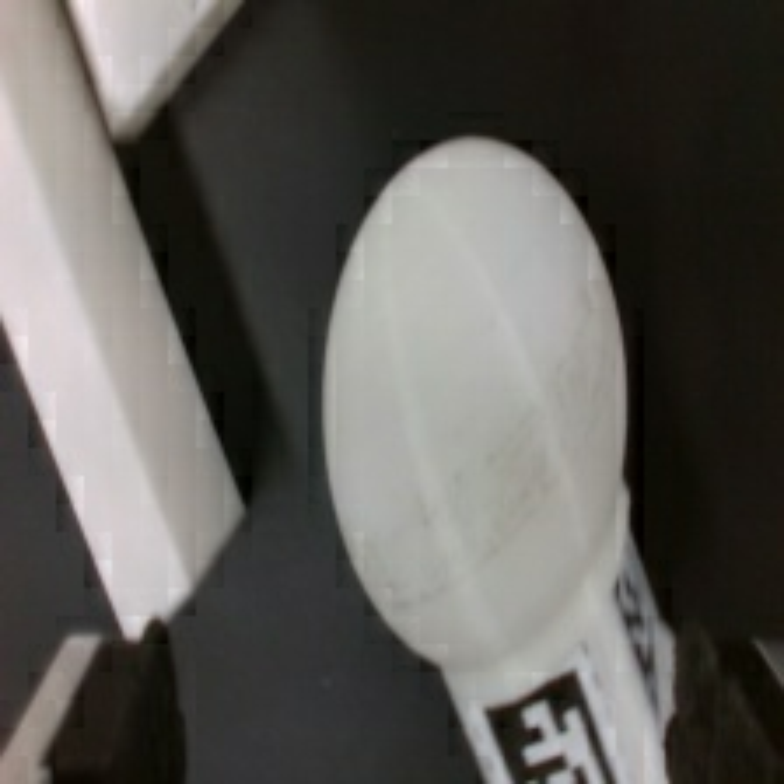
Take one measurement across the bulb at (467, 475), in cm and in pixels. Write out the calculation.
Real size ≈ 5.2 cm
Edges: (332, 499), (626, 449)
Apparent size = √((626 − 332)² + (499 − 449)²) = 298 px
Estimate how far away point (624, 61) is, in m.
0.13
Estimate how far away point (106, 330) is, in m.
0.13
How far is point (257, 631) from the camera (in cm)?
16.5
